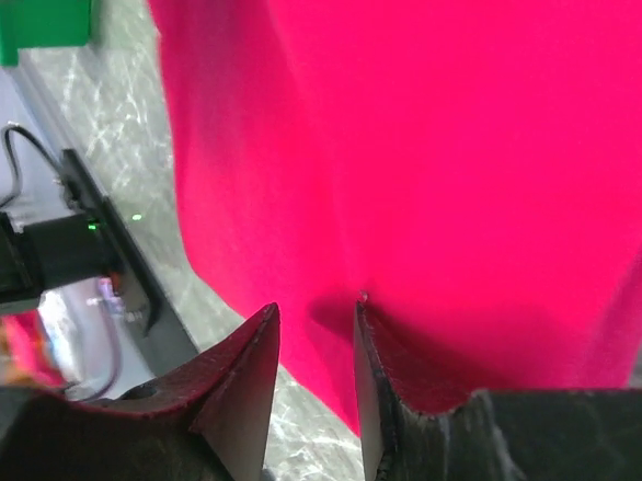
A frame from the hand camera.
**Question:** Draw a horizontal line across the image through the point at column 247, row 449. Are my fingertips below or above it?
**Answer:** above

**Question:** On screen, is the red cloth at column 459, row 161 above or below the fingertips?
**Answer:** above

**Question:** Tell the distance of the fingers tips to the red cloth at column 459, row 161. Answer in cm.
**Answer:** 6.8 centimetres

